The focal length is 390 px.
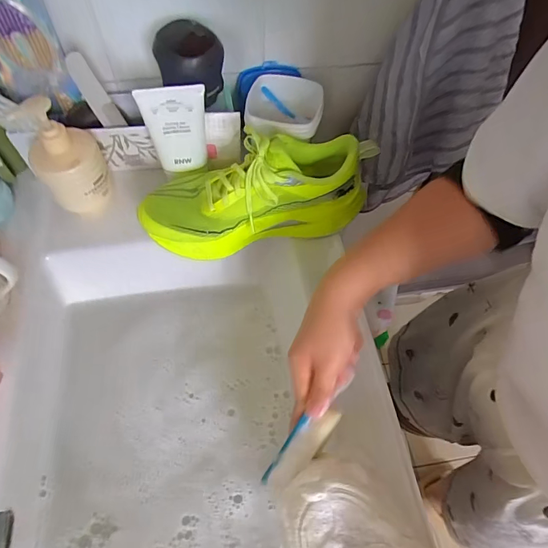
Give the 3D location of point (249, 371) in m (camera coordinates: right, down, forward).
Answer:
(-0.031, 0.124, 0.494)

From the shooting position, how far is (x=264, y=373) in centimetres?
49.4

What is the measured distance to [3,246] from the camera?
48.2 cm

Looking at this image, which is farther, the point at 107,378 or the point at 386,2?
the point at 386,2

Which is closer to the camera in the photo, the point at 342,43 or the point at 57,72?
the point at 57,72

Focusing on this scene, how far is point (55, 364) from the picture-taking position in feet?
1.53

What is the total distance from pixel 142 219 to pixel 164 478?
0.29m

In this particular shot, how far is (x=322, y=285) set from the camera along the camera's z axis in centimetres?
35.3

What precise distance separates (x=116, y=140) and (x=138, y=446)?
0.38m

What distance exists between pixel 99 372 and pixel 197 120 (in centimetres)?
32.8

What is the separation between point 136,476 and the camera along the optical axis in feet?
1.42

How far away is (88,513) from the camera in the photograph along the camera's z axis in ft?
1.34

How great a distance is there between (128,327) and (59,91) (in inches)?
12.51

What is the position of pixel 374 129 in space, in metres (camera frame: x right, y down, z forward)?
(0.160, -0.230, 0.617)

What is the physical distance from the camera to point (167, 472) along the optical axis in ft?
1.44

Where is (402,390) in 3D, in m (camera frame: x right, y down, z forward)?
(0.215, 0.194, 0.649)

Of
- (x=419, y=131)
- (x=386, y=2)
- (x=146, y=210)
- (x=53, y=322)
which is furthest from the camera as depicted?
(x=386, y=2)

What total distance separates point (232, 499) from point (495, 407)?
28.8cm

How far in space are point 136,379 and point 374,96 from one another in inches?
20.27

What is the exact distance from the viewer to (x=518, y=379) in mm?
296

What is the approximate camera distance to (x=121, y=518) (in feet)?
1.35

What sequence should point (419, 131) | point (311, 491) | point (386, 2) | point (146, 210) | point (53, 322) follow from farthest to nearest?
point (386, 2)
point (419, 131)
point (53, 322)
point (146, 210)
point (311, 491)

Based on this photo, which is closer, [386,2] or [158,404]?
[158,404]
